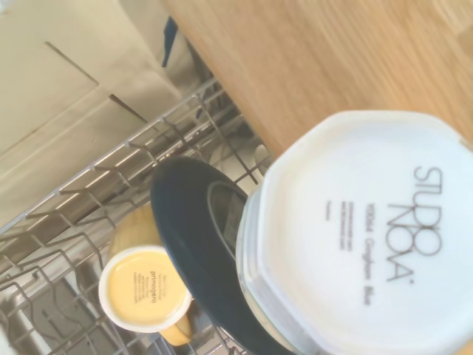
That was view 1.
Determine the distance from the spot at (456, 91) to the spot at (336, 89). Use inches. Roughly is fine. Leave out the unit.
2
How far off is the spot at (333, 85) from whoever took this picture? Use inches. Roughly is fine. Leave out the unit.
8
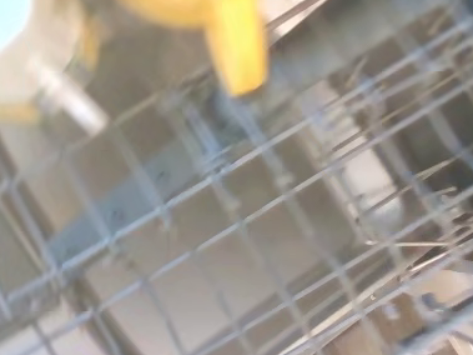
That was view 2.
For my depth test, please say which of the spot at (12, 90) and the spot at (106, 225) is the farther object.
spot at (106, 225)
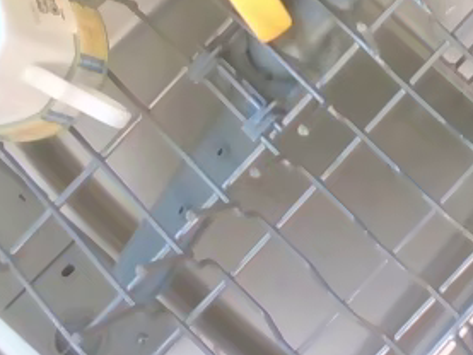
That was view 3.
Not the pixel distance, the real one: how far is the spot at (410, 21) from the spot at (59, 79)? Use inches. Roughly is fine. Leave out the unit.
13
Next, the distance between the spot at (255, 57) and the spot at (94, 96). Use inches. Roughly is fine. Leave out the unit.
3
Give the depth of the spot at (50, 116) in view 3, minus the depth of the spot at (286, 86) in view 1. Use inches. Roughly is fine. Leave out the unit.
10
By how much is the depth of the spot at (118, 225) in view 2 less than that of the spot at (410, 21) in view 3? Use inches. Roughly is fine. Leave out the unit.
11
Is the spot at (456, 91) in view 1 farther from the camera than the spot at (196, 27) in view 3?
No.
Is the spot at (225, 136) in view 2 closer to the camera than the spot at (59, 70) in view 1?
No.
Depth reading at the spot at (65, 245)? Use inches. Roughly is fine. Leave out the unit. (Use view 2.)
16
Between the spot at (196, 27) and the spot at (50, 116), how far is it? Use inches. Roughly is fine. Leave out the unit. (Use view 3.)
8
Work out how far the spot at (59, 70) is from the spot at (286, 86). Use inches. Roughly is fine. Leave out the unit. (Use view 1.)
9
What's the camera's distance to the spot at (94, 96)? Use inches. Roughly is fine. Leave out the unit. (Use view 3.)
18
